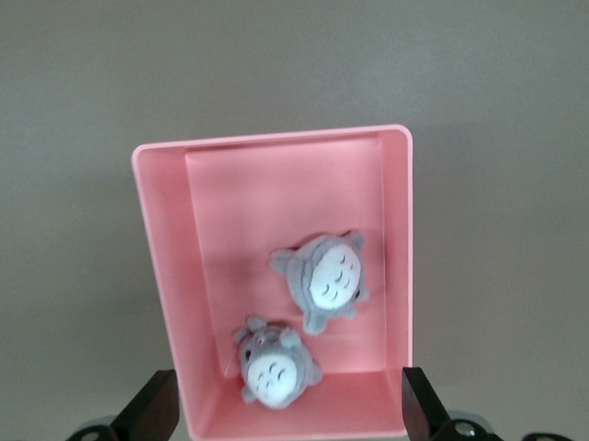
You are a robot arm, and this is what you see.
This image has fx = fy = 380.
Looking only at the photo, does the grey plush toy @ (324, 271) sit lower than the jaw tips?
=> no
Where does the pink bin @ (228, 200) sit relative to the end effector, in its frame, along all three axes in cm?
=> left 8.5 / up 6.9 / forward 28.1
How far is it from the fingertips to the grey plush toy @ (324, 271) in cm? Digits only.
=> 22.1
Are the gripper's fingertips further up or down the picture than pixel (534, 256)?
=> down
